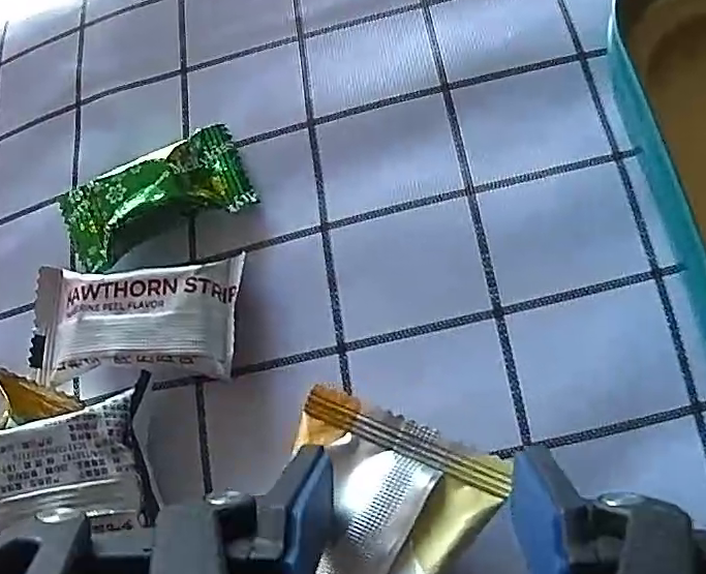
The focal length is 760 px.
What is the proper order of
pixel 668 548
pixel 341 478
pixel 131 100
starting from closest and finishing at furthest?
pixel 668 548, pixel 341 478, pixel 131 100

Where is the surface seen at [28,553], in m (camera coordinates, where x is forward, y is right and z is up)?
(0.082, -0.039, -0.031)

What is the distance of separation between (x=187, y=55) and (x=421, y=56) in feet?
0.270

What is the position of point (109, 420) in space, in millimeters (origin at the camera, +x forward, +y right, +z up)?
(186, -62, -33)

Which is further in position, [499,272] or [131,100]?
[131,100]

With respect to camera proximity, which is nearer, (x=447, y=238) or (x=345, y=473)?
(x=345, y=473)

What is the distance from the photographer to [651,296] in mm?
182

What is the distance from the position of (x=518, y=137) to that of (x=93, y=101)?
148 mm

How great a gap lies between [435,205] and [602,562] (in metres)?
0.132

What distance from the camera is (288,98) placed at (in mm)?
236

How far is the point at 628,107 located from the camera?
18.5cm

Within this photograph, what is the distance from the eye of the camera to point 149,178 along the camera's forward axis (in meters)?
0.222

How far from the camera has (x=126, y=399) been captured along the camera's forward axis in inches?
7.61

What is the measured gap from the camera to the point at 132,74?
0.842ft

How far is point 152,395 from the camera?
212 millimetres

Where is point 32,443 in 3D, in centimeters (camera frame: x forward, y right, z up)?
(17.6, -7.9, -3.8)

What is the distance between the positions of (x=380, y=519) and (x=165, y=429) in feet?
0.294

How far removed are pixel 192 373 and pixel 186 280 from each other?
2.6cm

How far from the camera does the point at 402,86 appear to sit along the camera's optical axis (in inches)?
8.92

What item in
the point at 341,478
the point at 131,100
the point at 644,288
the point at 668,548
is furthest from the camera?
the point at 131,100

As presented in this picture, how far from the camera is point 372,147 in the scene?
221 millimetres

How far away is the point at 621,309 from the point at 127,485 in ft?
0.425

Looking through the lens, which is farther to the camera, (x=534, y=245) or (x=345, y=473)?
(x=534, y=245)
